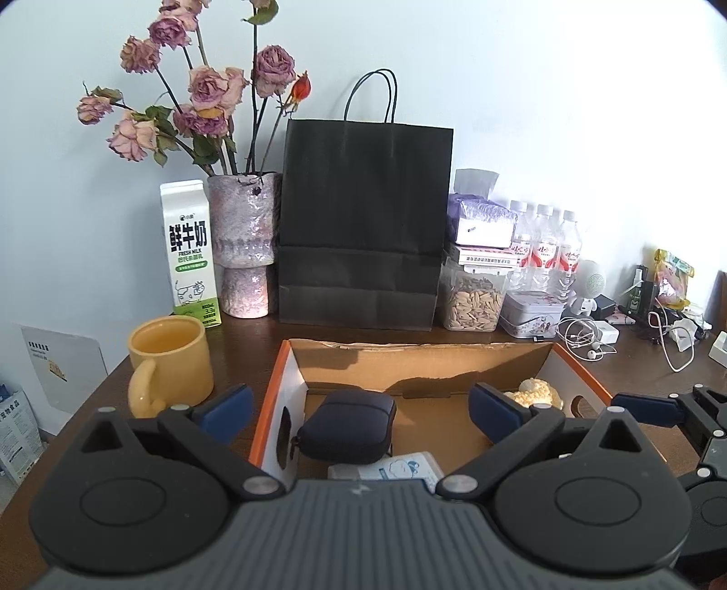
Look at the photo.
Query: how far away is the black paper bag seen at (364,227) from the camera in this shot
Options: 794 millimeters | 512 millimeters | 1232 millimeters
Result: 512 millimeters
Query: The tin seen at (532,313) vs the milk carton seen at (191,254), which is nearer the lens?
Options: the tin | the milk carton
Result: the milk carton
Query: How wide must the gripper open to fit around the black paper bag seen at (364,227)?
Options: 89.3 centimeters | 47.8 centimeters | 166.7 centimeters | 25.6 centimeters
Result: 25.6 centimeters
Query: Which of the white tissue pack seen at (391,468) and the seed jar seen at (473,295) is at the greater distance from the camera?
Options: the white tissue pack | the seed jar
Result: the seed jar
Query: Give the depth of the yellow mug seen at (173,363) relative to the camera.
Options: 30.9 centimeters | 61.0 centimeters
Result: 30.9 centimeters
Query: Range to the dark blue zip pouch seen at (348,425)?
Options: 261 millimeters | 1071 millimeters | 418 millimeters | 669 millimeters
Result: 261 millimeters
